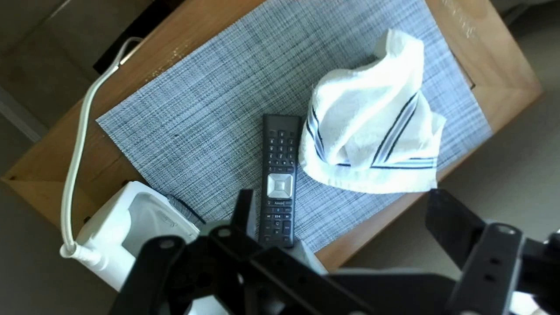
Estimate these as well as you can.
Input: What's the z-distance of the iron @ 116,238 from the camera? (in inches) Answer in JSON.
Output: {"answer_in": 13.9}
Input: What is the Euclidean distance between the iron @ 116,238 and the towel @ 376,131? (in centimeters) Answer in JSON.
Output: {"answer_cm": 33.2}
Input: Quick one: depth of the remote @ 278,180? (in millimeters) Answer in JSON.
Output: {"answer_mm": 434}
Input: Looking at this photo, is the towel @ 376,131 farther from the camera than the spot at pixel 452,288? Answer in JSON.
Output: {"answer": true}
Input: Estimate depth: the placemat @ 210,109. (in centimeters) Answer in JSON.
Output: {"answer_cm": 43.2}
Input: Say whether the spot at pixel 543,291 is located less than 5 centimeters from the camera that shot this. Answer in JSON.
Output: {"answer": false}
